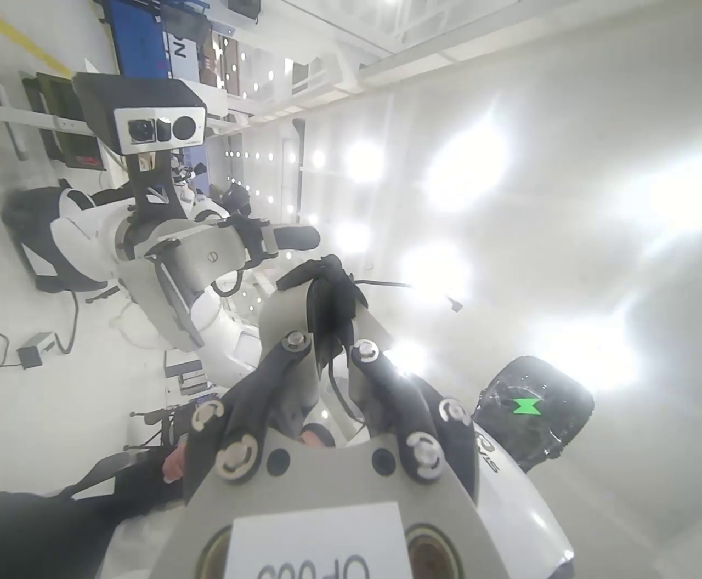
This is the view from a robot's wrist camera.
- ok so point column 598, row 85 and point column 548, row 488, which one is further away from the camera in this shot
- point column 548, row 488
- How much distance separates the camera from point column 261, row 162? Roughly is fine.
- 6.6 meters
- Report the point-to-point distance between point column 562, row 310 and point column 573, row 28. Roughly is fine.
- 3.7 meters
- Distance of point column 622, row 124 relative to point column 598, row 85? Roughly is fine.
- 0.6 meters
